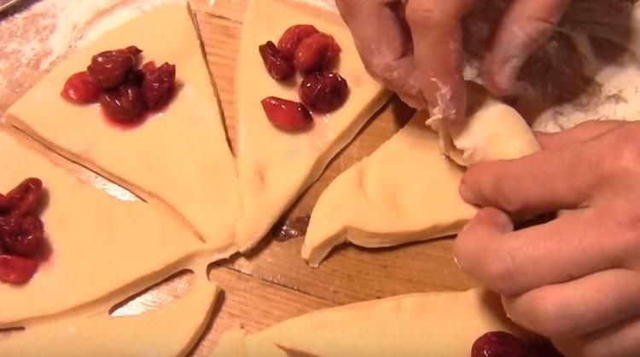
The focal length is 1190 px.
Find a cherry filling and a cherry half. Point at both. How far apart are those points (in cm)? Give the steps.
Cherry filling: at (122, 85), depth ≈ 43.9 cm
Cherry half: at (113, 66), depth ≈ 43.3 cm
Offset in the image plane ≈ 0.7 cm
Depth offset = 43.9 − 43.3 = 0.6 cm
Straight-line distance = √(offset in the image plane² + depth offset²) = √(0.7² + 0.6²) = 0.9 cm
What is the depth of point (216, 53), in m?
0.463
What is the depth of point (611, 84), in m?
0.442
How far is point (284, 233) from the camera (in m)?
0.428
